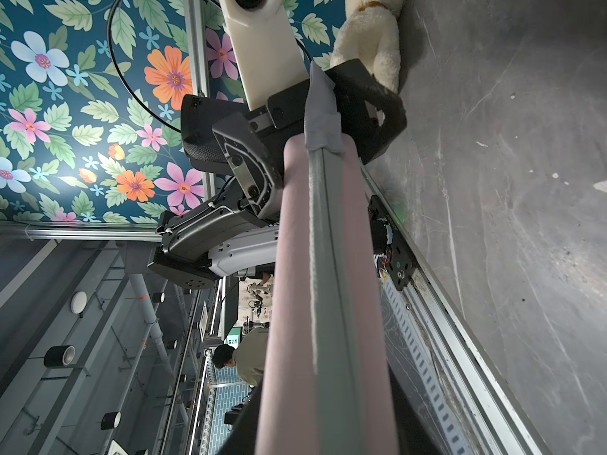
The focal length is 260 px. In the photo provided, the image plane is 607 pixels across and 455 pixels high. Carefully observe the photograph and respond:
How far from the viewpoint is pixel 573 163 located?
19.3 centimetres

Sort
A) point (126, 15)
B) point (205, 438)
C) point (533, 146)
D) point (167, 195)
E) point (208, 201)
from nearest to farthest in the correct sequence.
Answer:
point (205, 438)
point (533, 146)
point (208, 201)
point (126, 15)
point (167, 195)

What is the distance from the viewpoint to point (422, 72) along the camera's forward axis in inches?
15.73

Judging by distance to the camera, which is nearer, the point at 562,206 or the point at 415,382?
the point at 562,206

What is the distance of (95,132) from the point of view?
0.63 meters

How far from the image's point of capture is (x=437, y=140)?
1.180ft

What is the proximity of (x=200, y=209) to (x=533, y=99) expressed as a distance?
39.9 centimetres

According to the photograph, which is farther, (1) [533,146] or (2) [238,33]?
(1) [533,146]

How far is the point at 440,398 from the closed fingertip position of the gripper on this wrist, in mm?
349

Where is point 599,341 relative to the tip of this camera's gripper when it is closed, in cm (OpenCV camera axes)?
(21.5, 3.2, 8.1)

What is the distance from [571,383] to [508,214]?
0.14 meters

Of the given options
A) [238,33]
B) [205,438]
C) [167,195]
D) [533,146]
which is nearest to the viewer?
[205,438]

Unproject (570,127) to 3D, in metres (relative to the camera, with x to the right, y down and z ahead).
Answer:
(0.223, -0.078, 0.195)

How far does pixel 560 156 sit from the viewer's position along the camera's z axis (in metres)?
0.20

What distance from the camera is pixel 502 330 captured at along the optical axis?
254 millimetres

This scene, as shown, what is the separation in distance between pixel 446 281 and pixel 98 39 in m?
0.76

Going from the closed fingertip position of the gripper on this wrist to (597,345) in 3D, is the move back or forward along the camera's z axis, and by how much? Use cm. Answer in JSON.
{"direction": "forward", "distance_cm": 8.1}

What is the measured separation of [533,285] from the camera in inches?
8.84

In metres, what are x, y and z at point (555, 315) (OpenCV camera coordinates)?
(0.218, 0.071, 0.206)

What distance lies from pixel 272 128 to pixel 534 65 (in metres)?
0.26

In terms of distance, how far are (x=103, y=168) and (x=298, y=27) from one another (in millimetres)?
579

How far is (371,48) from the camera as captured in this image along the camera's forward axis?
0.43m

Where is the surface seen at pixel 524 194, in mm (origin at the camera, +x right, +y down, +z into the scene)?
(216, -30, 233)

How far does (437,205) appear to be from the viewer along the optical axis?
0.36 meters

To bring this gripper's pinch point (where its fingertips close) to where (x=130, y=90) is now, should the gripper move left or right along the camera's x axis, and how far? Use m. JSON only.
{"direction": "left", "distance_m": 0.356}

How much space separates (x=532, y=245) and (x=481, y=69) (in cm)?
20.0

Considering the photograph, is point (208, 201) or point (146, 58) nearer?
point (208, 201)
